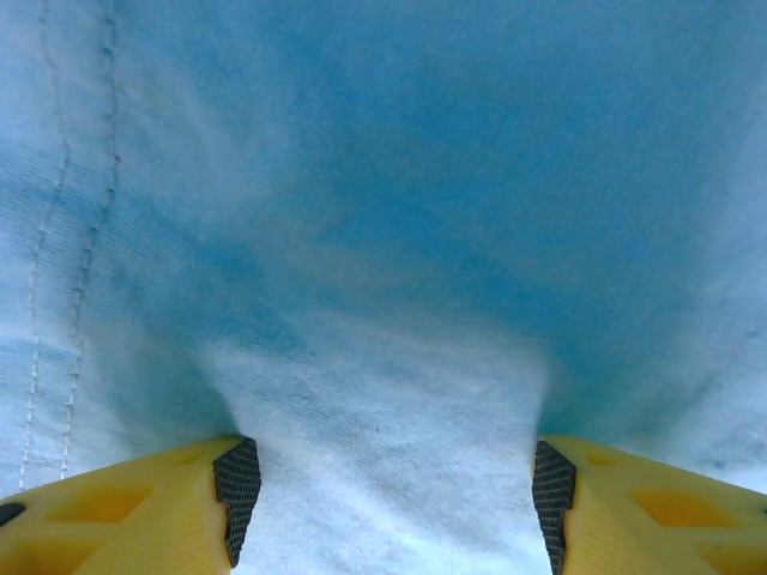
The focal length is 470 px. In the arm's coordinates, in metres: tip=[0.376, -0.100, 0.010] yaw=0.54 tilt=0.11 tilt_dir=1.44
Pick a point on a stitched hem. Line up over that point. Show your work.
Stitched hem: pixel (71, 300)
Where the gripper would land: (389, 458)
Error right in the picture ≈ -0.054 m
Error up in the picture ≈ 0.036 m
Picture right, in the arm's axes = (cos(yaw), sin(yaw)) = (cos(0.54), sin(0.54)) = (0.858, 0.514)
Picture up, in the arm's axes = (-sin(yaw), cos(yaw)) = (-0.514, 0.858)
Move = error right × picture right + error up × picture up = -0.054 × (0.858, 0.514) + 0.036 × (-0.514, 0.858) = (-0.065, 0.003) m
Target = tip + move = (0.376, -0.100) + (-0.065, 0.003) = (0.311, -0.097) m
Distance to move = √((-0.065)² + 0.003²) = 0.065 m
Lined up before moving (within 0.02 m)? 0.065 ≥ 0.02, so no
